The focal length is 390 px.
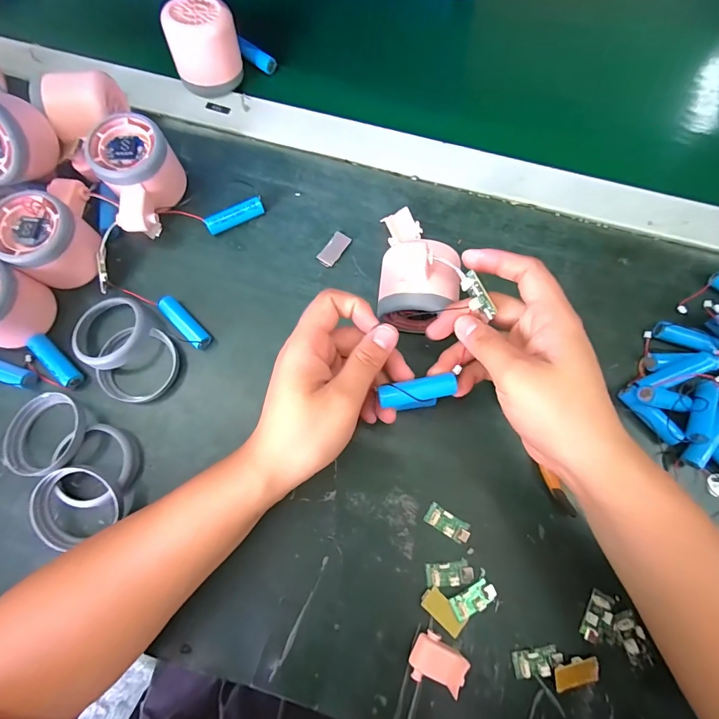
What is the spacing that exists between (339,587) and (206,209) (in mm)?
315

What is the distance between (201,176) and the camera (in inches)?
13.53

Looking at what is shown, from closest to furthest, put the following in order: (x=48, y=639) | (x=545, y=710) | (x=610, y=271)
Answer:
(x=48, y=639) → (x=545, y=710) → (x=610, y=271)

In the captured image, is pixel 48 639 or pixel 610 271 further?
pixel 610 271

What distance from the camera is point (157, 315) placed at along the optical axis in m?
0.303

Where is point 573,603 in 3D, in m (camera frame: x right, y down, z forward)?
(0.148, 0.169, 0.278)

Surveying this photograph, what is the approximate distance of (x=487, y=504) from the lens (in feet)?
0.943

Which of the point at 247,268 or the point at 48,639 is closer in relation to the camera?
the point at 48,639

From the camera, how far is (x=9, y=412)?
0.946ft

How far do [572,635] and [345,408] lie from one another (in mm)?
227

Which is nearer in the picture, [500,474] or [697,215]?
[500,474]

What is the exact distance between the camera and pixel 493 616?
0.272m

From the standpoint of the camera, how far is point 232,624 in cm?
27.0

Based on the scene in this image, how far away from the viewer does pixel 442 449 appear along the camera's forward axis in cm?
29.6

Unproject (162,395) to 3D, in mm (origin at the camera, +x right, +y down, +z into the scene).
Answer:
(-153, 27, 303)

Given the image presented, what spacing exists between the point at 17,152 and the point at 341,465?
0.314 meters

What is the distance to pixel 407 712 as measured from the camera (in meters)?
0.259

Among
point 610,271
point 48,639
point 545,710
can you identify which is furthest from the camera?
point 610,271

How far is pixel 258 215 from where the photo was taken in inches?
13.17

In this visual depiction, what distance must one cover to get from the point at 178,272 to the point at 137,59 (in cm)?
38.3

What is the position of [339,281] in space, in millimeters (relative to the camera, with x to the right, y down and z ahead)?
(-17, -66, 331)

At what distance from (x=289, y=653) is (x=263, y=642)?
19 millimetres

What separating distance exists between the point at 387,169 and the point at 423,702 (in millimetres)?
408
